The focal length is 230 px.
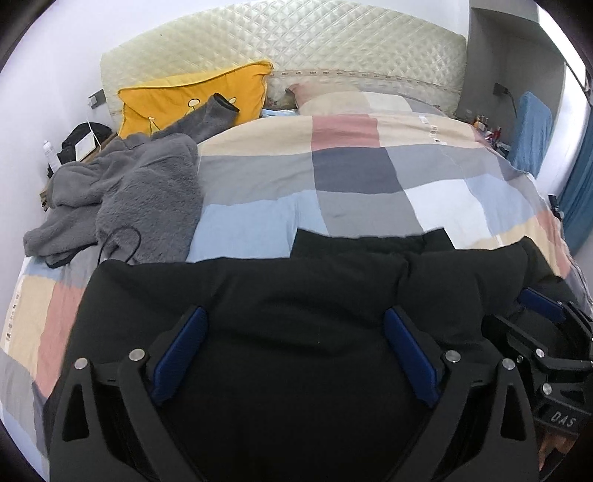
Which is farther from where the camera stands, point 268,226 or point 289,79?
point 289,79

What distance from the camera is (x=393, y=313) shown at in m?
0.108

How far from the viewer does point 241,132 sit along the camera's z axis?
468mm

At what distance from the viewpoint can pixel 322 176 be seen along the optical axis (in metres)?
0.421

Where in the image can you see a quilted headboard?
[297,41]

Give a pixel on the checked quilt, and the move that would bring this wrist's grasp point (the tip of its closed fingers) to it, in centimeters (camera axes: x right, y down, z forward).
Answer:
(352, 174), offset (11.5, -17.1, 29.3)

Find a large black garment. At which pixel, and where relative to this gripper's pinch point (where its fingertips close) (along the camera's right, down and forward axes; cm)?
[289, 297], offset (-0.2, -0.6, -1.0)

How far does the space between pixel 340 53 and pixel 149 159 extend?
0.787 m

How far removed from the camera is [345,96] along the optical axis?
61.4 centimetres

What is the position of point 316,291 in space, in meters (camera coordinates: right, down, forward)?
(0.012, 0.026, 0.120)

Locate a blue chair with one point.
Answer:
(530, 126)

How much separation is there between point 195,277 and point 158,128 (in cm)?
73.9

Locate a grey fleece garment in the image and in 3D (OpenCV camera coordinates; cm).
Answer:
[130,197], at (-25.6, -7.4, 28.4)

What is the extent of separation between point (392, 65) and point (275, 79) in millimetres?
490

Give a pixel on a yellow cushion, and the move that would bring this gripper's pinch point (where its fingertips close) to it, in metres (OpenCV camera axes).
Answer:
[185,100], offset (-0.380, -0.539, 0.487)

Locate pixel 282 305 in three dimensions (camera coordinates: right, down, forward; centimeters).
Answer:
(-0.6, 3.3, 11.9)

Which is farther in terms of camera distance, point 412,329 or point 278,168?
point 278,168

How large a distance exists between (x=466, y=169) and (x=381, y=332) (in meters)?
0.531

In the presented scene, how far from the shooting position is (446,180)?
1.299 ft

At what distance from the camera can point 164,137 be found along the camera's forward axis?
0.536m

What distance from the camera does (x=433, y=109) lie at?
2.047ft

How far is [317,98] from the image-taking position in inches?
24.89

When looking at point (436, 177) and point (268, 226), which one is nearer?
point (268, 226)
